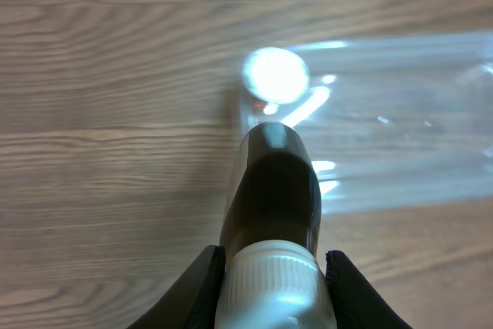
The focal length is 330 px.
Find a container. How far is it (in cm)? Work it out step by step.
Position in the image: (437, 118)
Endpoints: (413, 36), (422, 202)
Span in the image = √((422 - 413)² + (202 - 36)²) = 166 px
Real span ≈ 18.6 cm
Depth = focal length · real span / span in the image = 330 · 18.6 / 166 = 37.0 cm
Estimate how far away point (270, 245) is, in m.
0.08
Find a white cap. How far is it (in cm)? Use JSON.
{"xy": [275, 297], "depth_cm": 7.0}
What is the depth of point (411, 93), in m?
0.36
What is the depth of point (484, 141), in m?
0.37
